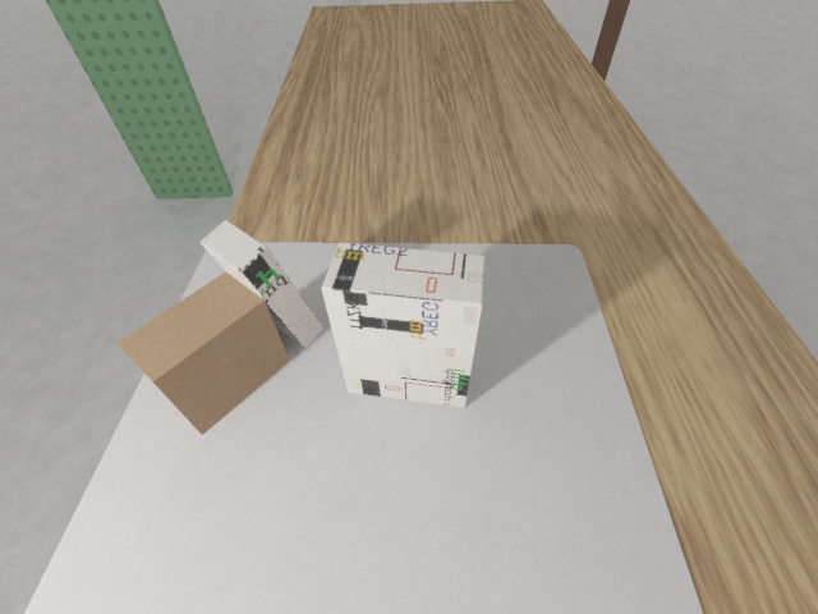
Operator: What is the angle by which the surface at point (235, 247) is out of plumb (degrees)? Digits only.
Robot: 78
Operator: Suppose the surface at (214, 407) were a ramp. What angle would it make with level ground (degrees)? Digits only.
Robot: 90
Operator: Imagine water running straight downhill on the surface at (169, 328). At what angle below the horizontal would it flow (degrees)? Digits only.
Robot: 0
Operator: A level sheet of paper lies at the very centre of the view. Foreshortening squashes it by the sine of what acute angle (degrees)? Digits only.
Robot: 50
